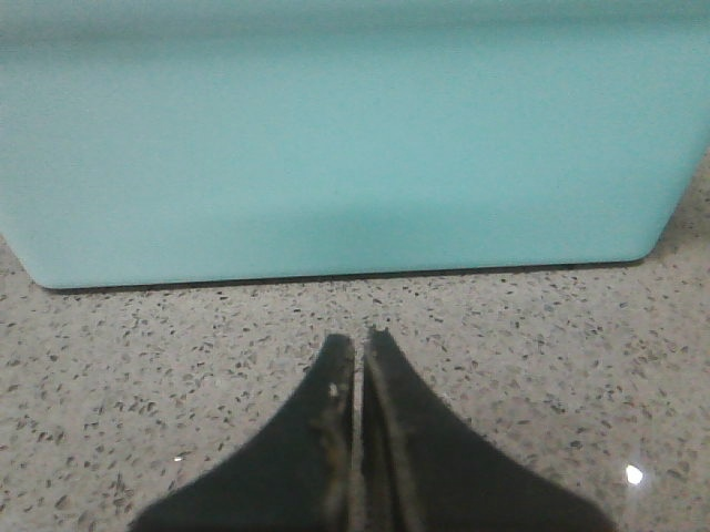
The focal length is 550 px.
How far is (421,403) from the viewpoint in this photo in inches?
3.22

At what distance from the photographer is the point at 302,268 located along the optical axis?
18.6 centimetres

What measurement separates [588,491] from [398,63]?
116 mm

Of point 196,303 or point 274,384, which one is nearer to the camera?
point 274,384

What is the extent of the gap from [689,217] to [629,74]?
10.1 cm

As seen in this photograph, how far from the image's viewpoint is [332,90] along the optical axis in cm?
14.3

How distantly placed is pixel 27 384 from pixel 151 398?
3.8 cm

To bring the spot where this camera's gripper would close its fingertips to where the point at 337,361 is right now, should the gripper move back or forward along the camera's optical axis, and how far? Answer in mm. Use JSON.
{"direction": "back", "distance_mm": 20}

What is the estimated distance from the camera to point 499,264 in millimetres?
190

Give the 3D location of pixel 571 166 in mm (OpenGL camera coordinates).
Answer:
(64, 23, -163)

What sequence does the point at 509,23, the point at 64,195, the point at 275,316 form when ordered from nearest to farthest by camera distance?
the point at 509,23, the point at 64,195, the point at 275,316

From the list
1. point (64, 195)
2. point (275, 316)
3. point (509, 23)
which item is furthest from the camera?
point (275, 316)

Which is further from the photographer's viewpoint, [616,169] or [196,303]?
[196,303]

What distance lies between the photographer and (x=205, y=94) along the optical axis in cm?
14.2

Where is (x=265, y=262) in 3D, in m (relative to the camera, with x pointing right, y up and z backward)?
(-0.030, -0.006, -0.183)

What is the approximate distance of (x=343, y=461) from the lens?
0.217 ft

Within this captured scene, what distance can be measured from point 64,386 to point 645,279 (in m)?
0.190

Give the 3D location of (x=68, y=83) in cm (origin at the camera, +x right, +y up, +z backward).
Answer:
(-7.2, 4.0, -13.8)

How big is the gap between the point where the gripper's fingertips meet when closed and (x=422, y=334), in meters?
0.061

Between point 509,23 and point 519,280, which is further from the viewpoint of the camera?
point 519,280

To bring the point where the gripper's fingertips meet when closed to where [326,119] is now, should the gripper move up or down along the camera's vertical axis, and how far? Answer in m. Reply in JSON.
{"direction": "up", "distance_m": 0.067}

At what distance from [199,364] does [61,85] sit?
85 mm

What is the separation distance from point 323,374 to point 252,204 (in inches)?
3.34

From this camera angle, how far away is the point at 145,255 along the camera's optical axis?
0.177 m

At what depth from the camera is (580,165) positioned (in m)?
0.163

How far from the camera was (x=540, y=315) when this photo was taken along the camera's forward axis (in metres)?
0.179

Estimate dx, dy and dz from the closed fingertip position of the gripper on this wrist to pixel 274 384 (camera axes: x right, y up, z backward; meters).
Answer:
(-0.023, -0.008, -0.043)
